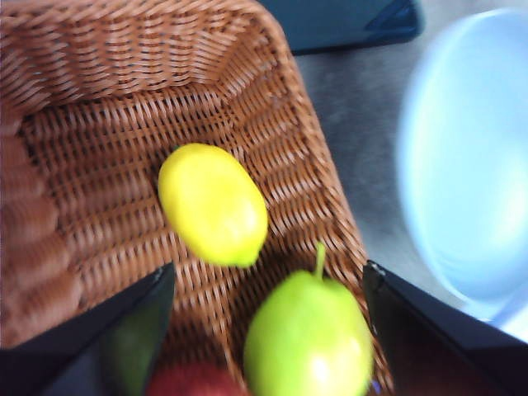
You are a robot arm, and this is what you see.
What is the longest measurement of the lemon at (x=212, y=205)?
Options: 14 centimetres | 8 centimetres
8 centimetres
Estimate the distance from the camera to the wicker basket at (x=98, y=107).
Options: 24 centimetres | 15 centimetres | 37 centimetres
24 centimetres
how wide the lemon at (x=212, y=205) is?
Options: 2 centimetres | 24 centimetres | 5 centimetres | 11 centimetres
5 centimetres
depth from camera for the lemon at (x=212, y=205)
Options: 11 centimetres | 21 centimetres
21 centimetres
